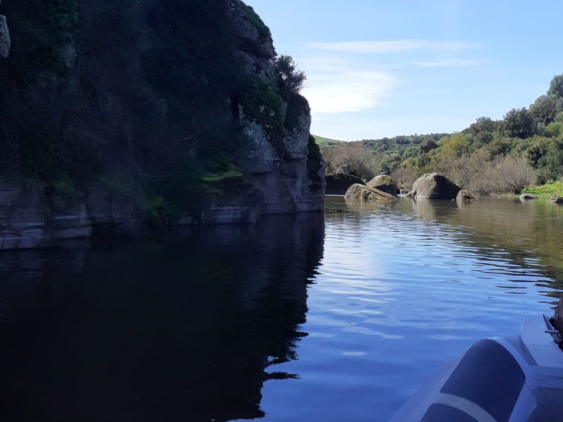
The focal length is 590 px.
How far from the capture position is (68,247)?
15.3m

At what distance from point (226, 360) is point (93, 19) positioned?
15.5m

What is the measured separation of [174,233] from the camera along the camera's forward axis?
799 inches

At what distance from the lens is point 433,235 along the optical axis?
21141mm

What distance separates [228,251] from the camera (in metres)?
15.9

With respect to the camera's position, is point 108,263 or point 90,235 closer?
point 108,263

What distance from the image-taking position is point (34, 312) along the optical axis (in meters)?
8.34

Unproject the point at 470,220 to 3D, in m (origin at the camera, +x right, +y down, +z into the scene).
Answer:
(9.31, 0.45, 29.12)

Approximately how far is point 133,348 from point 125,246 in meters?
9.91

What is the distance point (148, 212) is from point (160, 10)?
9.62m

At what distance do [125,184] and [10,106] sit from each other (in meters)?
4.33

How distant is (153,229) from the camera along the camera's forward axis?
20.9m

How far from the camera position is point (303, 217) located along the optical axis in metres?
29.6

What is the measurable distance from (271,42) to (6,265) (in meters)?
23.5

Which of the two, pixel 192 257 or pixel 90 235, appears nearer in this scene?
pixel 192 257

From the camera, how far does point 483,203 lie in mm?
48094

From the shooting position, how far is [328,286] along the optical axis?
435 inches

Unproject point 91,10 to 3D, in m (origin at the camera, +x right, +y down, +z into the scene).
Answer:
(-5.75, -6.08, 17.95)

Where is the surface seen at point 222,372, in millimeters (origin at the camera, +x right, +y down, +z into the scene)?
(-601, 1644, 6043)

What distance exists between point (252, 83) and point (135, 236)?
1223 centimetres

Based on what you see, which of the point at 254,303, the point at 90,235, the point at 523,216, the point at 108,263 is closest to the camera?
the point at 254,303

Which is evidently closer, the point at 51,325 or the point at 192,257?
the point at 51,325

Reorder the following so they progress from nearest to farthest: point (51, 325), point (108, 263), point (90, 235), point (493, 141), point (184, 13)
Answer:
point (51, 325) < point (108, 263) < point (90, 235) < point (184, 13) < point (493, 141)
